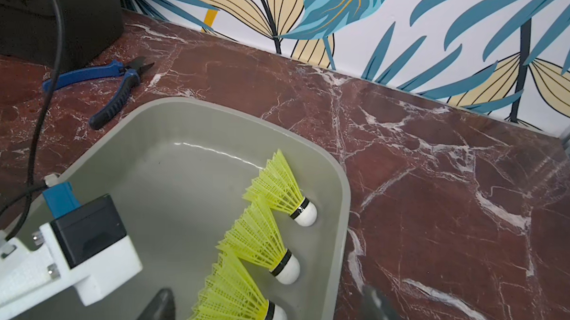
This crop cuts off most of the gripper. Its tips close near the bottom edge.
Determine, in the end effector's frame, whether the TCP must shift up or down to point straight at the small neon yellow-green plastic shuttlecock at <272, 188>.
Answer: down
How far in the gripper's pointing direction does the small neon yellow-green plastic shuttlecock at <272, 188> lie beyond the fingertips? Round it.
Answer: about 21 cm
